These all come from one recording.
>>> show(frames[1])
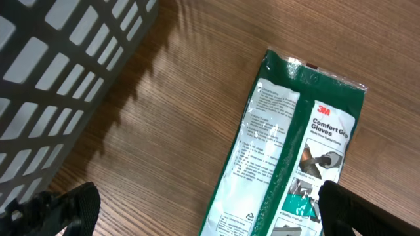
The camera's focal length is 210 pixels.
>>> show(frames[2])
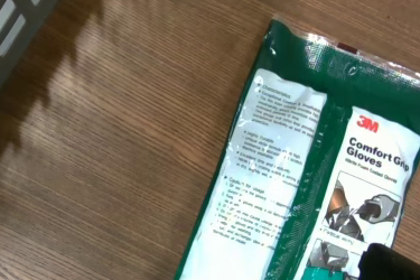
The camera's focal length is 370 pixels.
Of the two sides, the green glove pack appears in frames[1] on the right.
